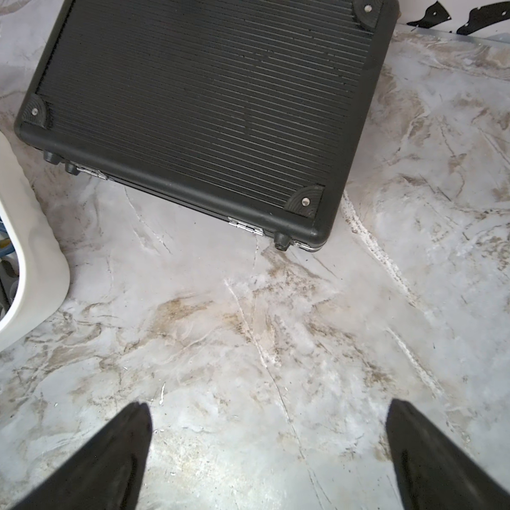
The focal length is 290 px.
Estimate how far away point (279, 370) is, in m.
0.27
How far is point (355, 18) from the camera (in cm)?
23.4
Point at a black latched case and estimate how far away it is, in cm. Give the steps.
Position in the image: (204, 101)
Endpoints: (50, 34), (361, 131)
Size in pixels = sqrt((361 - 50)**2 + (131 - 34)**2) = 326 px
Actual size ~ 28.8 cm
Distance from the camera = focal length * actual size / size in pixels = 290 * 28.8 / 326 = 25.6 cm
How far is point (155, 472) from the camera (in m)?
0.27
